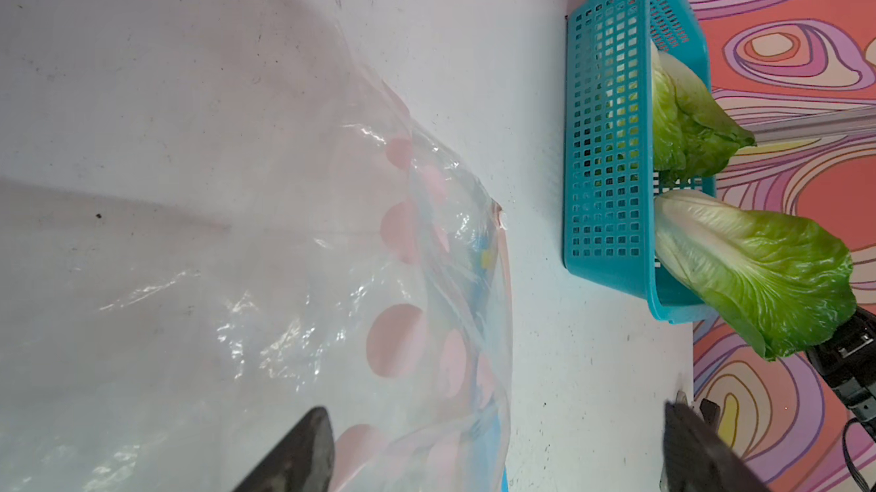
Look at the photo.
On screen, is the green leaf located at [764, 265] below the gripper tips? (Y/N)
N

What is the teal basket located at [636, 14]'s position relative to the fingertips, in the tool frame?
right: 5.4 inches, up: 1.3 inches and forward: 15.3 inches

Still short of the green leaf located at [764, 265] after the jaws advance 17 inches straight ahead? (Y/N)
N

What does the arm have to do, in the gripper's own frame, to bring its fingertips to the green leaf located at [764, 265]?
right: 9.6 inches, down: 6.1 inches and forward: 10.4 inches

